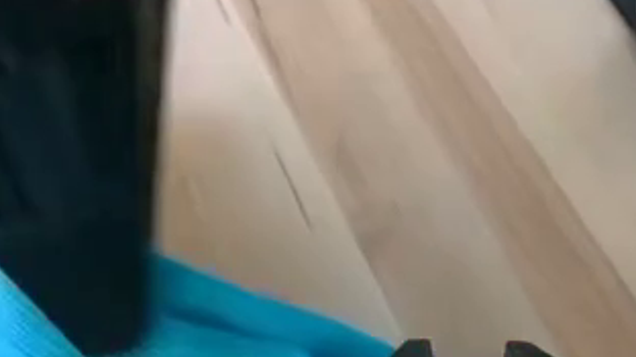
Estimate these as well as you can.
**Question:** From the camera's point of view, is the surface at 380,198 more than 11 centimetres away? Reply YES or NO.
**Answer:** YES

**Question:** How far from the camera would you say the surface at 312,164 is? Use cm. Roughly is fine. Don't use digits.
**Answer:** Twenty-four centimetres

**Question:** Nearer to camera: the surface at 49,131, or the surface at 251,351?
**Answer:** The surface at 49,131

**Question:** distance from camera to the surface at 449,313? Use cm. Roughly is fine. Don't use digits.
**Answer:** Twenty-one centimetres

